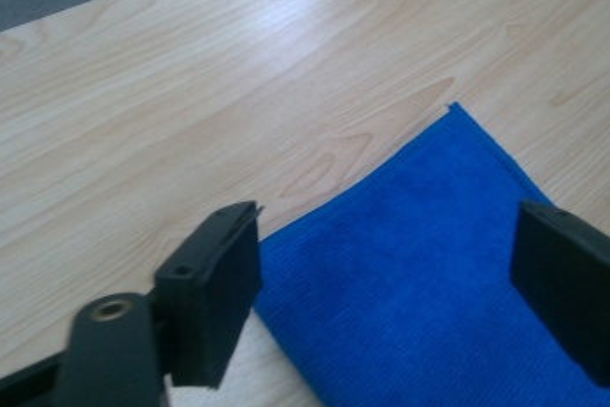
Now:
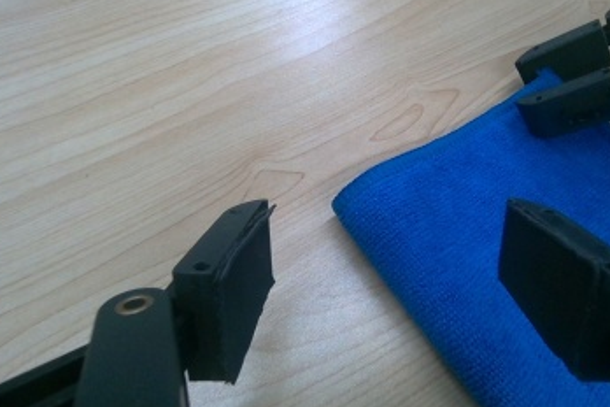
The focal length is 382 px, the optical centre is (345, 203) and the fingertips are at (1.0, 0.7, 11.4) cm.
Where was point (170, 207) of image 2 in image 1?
[79, 287]
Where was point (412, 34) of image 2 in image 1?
[327, 77]
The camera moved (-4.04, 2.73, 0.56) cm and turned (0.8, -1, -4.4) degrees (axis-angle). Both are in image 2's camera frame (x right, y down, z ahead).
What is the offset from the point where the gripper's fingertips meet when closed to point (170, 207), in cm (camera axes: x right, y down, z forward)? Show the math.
Match in image 1: (79, 287)
Lens distortion: small
Without the rotation = (79, 287) rotated by (-0.8, 1, 4.4) degrees = (82, 271)
Disparity in x = 82 − 170 = -88 px
Pixels from centre = 82 − 345 = -263 px
Depth = (focal length × move right − pixels from centre × move ahead) ÷ disparity = (382 × (-4.04) − (-263) × 0.56) ÷ (-88) = (-1543.28 − (-147.28)) ÷ (-88) = -1396 ÷ (-88) = 15.9 cm
Right of the camera = (x − centre x) × depth ÷ focal length = (170 − 345) × 15.9 ÷ 382 = -7.3 cm
Down from the camera = (y − centre y) × depth ÷ focal length = (207 − 203) × 15.9 ÷ 382 = 0.2 cm
From the fingertips = (right, down, depth) − fingertips = (-7.3, 0.2, 15.9) − (1.0, 0.7, 11.4) = (-8.3, -0.5, 4.5) cm
Would the fingertips close on that exact spot? no
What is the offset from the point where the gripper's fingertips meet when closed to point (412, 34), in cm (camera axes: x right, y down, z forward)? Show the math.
Match in image 1: (327, 77)
Lens distortion: small
Without the rotation = (327, 77) rotated by (-0.8, 1, 4.4) degrees = (343, 82)
Disparity in x = 343 − 412 = -69 px
Pixels from centre = 343 − 345 = -2 px
Depth = (focal length × move right − pixels from centre × move ahead) ÷ disparity = (382 × (-4.04) − (-2) × 0.56) ÷ (-69) = (-1543.28 − (-1.12)) ÷ (-69) = -1542.16 ÷ (-69) = 22.4 cm
Right of the camera = (x − centre x) × depth ÷ focal length = (412 − 345) × 22.4 ÷ 382 = 3.9 cm
Down from the camera = (y − centre y) × depth ÷ focal length = (34 − 203) × 22.4 ÷ 382 = -9.9 cm
From the fingertips = (right, down, depth) − fingertips = (3.9, -9.9, 22.4) − (1.0, 0.7, 11.4) = (2.9, -10.6, 11.0) cm
Would the fingertips close on that exact spot? no
